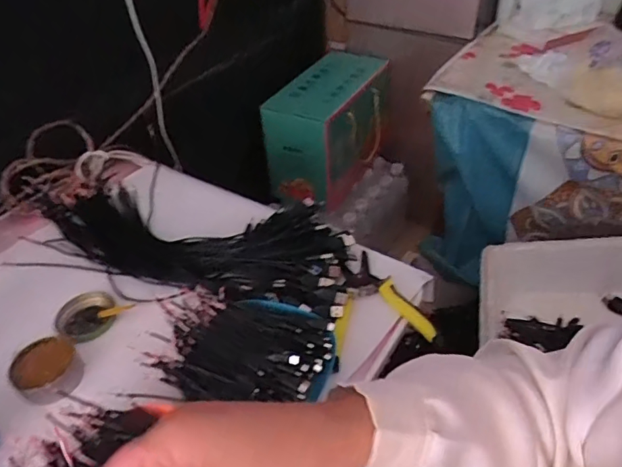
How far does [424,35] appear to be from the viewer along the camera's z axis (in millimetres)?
1102

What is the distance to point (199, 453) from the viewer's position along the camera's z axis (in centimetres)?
23.7

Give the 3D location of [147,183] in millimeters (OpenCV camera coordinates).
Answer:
(-247, -75, 743)

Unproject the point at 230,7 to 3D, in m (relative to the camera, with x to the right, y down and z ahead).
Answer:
(-0.199, -0.558, 1.212)

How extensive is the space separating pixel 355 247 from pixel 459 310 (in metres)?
0.50

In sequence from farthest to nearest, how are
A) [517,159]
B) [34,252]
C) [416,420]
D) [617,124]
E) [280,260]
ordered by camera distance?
1. [517,159]
2. [617,124]
3. [34,252]
4. [280,260]
5. [416,420]

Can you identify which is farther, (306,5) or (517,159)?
(306,5)

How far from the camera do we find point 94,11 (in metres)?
0.79

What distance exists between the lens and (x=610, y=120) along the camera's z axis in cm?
76.6

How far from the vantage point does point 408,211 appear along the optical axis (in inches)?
52.24

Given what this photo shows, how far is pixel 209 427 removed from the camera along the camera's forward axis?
0.24 meters

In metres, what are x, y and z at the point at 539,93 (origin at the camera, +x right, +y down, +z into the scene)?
(0.394, -0.241, 0.846)

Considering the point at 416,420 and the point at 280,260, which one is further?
the point at 280,260

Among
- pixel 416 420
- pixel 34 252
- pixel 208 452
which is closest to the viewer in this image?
pixel 208 452

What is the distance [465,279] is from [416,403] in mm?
764

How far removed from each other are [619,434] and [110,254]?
564 millimetres

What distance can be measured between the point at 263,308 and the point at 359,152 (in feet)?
2.24

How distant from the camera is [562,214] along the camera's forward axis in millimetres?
875

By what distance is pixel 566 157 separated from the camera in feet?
2.56

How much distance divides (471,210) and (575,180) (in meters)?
0.19

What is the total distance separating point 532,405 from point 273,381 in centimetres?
22.6

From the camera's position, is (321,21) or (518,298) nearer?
(518,298)

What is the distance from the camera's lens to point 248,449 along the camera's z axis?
24.2 centimetres
